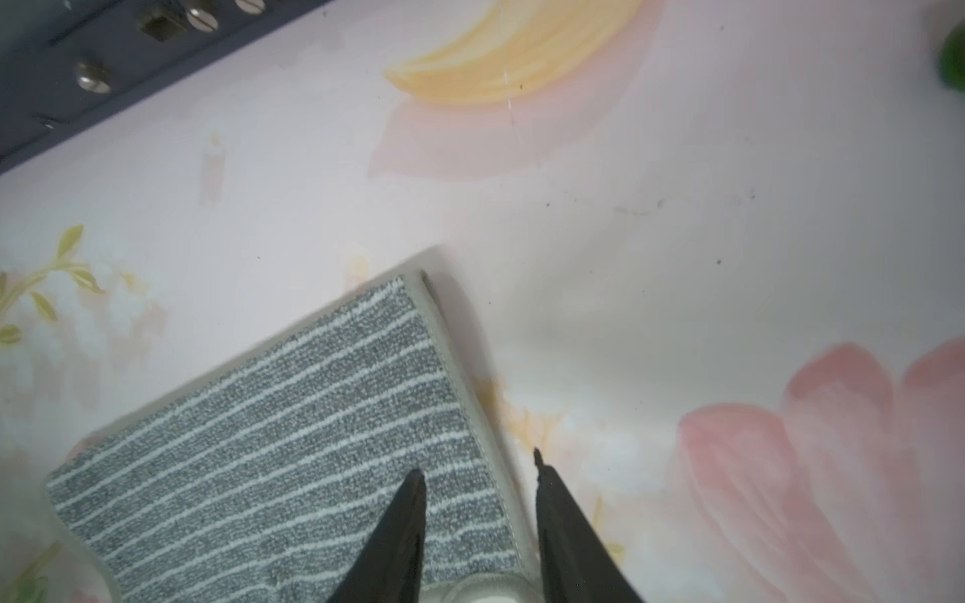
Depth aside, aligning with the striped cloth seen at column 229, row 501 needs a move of 133 millimeters left and 82 millimeters down.
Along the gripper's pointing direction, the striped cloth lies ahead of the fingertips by 51 millimeters.
